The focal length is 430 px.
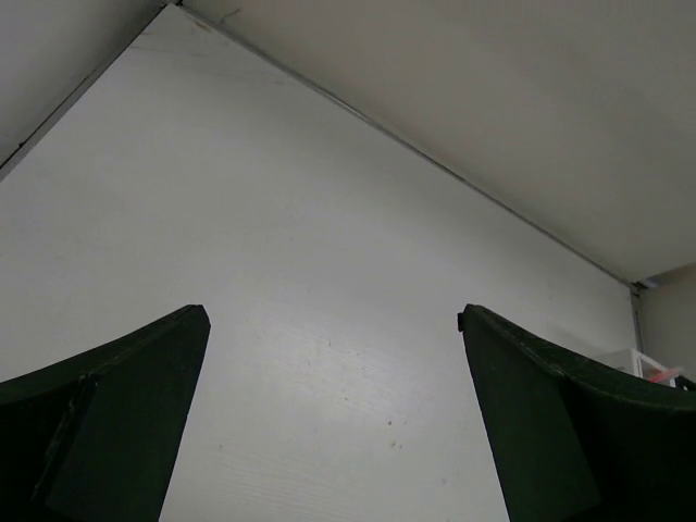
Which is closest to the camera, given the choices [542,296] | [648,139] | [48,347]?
[48,347]

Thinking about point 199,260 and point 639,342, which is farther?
point 639,342

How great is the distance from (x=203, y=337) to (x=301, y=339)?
16.07 inches

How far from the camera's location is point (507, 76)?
0.67 meters

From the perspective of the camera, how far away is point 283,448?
0.49 meters

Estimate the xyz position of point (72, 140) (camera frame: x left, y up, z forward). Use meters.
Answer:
(0.337, 0.153, 0.509)

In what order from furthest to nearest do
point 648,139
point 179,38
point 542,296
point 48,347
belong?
1. point 542,296
2. point 648,139
3. point 179,38
4. point 48,347

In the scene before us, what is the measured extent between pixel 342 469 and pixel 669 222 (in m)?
0.78

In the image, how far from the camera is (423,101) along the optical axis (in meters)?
0.74

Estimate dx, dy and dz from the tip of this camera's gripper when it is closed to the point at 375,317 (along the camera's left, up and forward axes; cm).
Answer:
(-4.2, -5.6, 46.8)

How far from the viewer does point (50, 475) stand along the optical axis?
73mm

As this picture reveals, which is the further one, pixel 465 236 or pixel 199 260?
pixel 465 236

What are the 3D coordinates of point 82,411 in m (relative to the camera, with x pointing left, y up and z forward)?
(0.052, -0.028, 0.081)

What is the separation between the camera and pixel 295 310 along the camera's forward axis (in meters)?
0.56

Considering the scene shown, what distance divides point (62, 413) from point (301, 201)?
574 millimetres

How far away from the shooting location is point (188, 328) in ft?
0.43

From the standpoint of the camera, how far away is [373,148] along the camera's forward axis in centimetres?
75.4

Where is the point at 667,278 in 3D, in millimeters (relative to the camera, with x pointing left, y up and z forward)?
(-760, -28, 1011)

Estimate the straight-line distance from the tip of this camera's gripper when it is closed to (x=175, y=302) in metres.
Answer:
0.40

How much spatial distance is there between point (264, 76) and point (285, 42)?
0.236 feet

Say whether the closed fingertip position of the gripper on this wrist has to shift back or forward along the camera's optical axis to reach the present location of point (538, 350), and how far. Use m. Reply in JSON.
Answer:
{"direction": "back", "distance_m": 0.051}

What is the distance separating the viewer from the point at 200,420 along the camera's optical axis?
459mm

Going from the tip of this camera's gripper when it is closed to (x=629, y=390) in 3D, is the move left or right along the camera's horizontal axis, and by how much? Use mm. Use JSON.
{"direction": "right", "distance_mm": 54}

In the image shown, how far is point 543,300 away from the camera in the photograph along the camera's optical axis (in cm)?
81.4

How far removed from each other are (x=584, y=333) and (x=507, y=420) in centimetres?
84.4

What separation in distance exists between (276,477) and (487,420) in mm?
413
